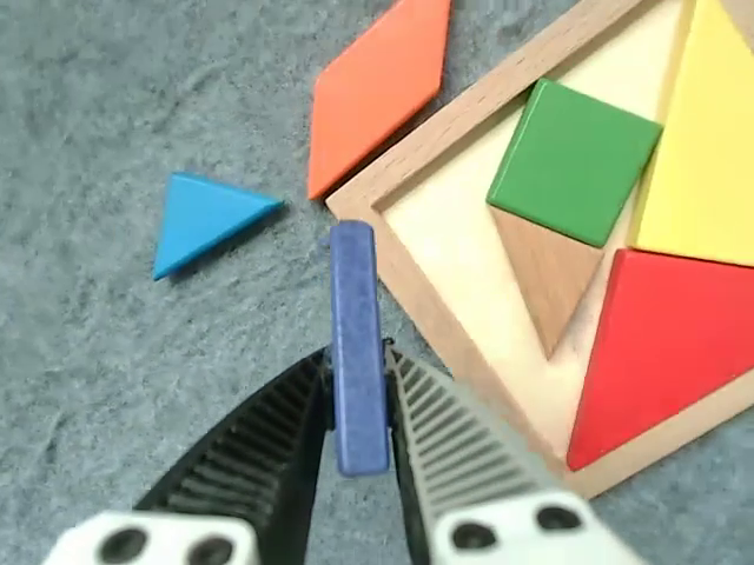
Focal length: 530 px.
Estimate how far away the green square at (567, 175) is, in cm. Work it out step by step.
Physical span ≈ 3.5 cm
Edges: (547, 226), (599, 101)
Span in pixels = √((599 − 547)² + (226 − 101)²) = 135 px
Depth = focal length × physical span ÷ span in pixels = 530 × 3.5 ÷ 135 = 13.7 cm
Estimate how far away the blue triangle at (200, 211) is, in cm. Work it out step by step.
Physical span ≈ 2.4 cm
Edges: (176, 173), (218, 241)
Span in pixels = √((218 − 176)² + (241 − 173)²) = 80 px
Depth = focal length × physical span ÷ span in pixels = 530 × 2.4 ÷ 80 = 15.9 cm
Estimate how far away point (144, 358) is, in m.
0.182
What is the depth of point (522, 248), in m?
0.152
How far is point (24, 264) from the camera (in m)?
0.180
